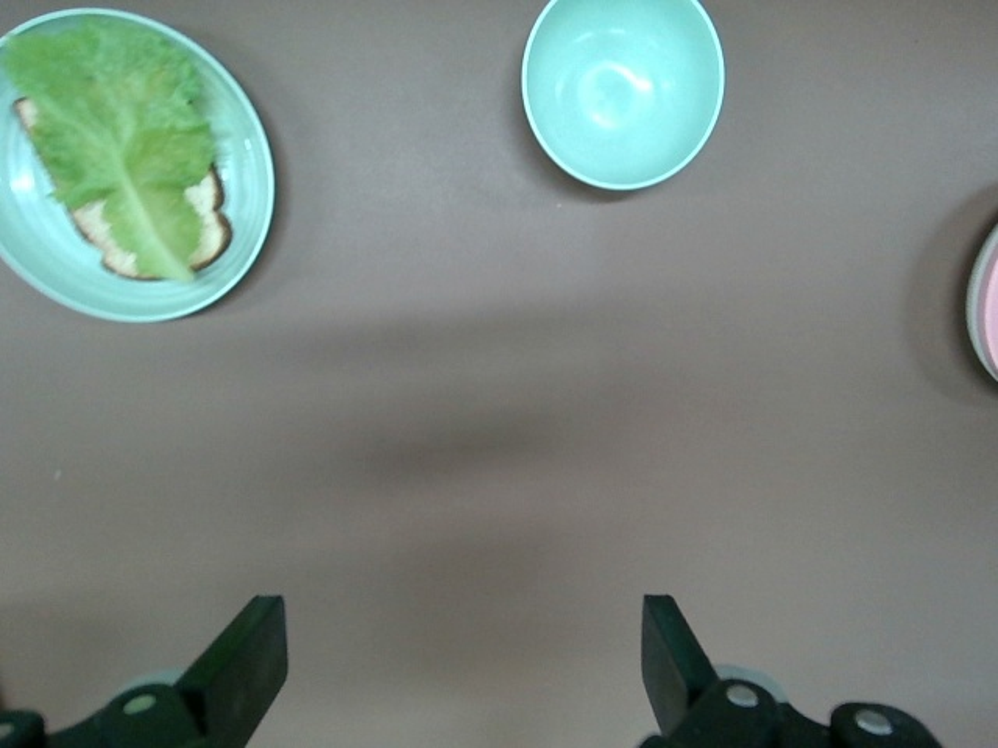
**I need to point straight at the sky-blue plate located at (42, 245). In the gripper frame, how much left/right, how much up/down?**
Go 314 millimeters to the left and 134 millimeters up.

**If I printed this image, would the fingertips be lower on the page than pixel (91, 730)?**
No.

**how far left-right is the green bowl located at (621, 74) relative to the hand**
About 94 millimeters to the right, I think.

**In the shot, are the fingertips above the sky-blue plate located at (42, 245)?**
No.

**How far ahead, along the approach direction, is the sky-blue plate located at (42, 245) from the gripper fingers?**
It's 268 millimeters.

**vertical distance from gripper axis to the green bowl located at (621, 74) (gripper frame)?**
I'd say 258 millimeters up.

